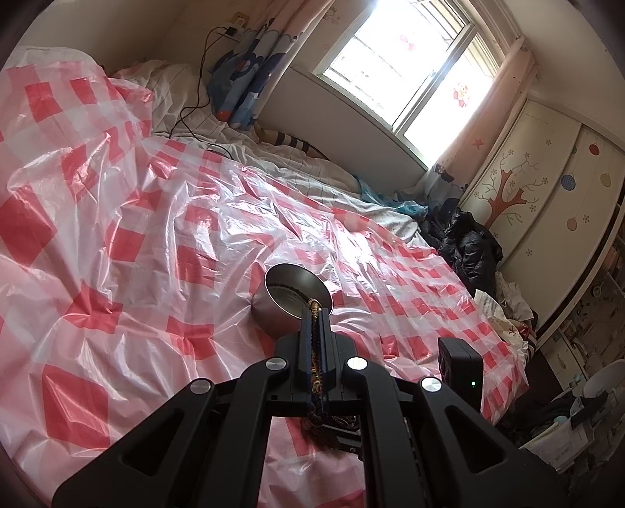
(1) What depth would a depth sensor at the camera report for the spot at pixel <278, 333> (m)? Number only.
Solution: 0.277
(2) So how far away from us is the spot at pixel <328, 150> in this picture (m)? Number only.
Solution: 1.211
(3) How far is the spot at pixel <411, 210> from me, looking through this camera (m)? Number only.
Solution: 1.290
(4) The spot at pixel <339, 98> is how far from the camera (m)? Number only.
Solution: 1.047
